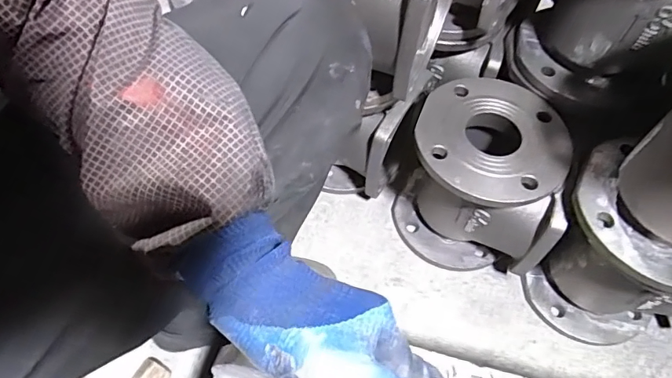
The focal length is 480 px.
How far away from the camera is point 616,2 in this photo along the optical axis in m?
0.485

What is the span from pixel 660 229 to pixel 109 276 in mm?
465

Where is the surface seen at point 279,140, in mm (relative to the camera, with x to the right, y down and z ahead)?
(-38, -32, 317)

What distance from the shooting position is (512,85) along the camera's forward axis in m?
0.589

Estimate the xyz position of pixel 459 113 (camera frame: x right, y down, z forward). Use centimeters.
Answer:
(14.6, -9.0, 56.6)

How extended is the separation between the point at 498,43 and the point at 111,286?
57.3cm

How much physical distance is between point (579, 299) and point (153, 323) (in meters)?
0.512

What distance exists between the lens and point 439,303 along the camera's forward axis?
649 millimetres

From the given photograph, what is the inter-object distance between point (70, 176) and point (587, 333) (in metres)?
0.616

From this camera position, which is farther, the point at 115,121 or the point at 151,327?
the point at 151,327

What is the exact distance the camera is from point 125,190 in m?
0.240

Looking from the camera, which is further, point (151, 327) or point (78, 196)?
point (151, 327)

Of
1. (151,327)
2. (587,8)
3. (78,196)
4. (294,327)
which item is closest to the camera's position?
(294,327)

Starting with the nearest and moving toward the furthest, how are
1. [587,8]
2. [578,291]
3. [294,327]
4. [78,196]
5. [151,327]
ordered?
[294,327] < [78,196] < [151,327] < [587,8] < [578,291]

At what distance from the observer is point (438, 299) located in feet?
2.136

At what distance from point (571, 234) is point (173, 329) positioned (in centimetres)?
48.4

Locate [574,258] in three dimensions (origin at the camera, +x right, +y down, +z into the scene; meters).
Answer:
(0.290, 0.085, 0.582)

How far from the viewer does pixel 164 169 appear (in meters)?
0.235

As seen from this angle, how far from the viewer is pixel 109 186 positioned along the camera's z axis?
0.793 feet

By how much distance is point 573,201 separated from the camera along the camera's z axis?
0.500 meters

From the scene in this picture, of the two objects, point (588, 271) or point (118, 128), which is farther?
point (588, 271)

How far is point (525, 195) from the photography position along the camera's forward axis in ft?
1.685

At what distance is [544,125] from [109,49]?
1.572 feet
